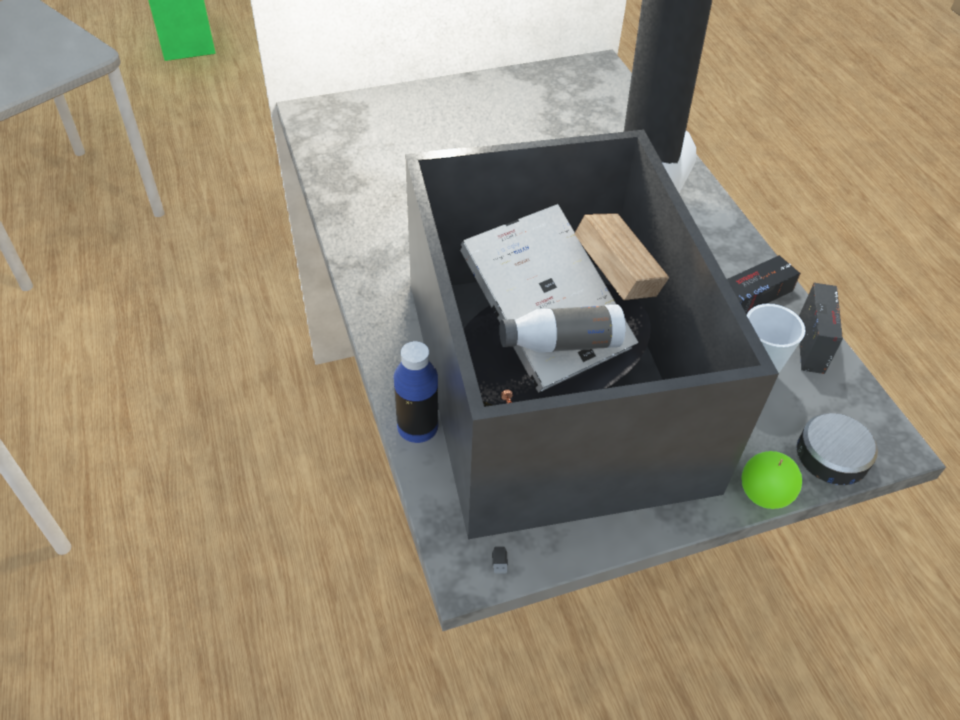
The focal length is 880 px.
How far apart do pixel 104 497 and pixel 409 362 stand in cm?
110.4

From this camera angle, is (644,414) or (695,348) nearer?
(644,414)

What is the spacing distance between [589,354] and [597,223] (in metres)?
0.155

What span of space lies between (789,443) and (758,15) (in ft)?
8.272

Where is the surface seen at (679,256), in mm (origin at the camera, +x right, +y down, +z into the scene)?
(229, -119, 1004)

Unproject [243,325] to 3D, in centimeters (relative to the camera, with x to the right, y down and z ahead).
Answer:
(-56.2, -8.2, 208.1)

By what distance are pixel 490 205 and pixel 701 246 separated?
0.289m

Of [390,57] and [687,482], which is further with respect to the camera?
[390,57]

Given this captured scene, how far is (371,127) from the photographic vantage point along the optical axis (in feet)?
4.745

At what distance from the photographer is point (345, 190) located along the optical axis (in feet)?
4.395

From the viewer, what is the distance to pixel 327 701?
4.988ft

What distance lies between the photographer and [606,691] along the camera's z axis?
5.074ft

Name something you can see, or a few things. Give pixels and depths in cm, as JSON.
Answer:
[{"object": "block", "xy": [621, 256], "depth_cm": 99.1}]

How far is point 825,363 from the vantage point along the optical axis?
43.87 inches

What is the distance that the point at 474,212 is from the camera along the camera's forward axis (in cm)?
111.8

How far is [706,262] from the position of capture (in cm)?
93.8

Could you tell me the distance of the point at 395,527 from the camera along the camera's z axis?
1.744 meters

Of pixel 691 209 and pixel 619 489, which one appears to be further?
pixel 691 209
